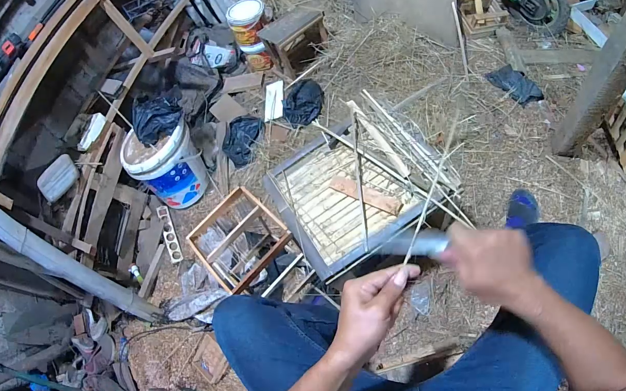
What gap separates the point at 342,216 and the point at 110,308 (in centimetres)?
124.3

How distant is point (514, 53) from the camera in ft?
3.606

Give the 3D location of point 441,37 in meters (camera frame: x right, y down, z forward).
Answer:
(0.590, -0.764, 1.296)

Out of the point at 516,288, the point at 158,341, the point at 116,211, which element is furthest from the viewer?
the point at 116,211

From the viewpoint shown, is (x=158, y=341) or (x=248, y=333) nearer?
(x=248, y=333)

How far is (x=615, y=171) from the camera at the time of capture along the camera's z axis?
0.779 metres

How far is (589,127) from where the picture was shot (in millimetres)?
672

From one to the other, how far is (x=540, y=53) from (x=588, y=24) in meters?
0.371

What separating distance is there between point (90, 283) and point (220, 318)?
67.1cm

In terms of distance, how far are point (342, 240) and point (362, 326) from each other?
394 mm

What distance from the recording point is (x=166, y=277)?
1.236 meters

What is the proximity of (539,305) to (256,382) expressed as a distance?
0.481 metres

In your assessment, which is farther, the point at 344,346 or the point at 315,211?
the point at 315,211

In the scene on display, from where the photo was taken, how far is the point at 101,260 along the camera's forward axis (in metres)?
1.343

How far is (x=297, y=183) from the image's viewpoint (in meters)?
0.828

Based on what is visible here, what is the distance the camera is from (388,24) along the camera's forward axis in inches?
50.32

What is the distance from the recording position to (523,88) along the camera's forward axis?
1039 millimetres

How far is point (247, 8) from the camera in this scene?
1.292m

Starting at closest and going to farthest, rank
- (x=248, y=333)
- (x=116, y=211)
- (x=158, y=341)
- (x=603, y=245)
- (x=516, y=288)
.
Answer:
1. (x=516, y=288)
2. (x=248, y=333)
3. (x=603, y=245)
4. (x=158, y=341)
5. (x=116, y=211)

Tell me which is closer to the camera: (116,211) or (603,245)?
(603,245)

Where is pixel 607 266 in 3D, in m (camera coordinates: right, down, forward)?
(0.962, 0.236, 0.697)

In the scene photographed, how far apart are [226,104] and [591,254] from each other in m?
1.545

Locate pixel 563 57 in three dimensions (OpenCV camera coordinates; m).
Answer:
(1.183, -0.694, 1.081)
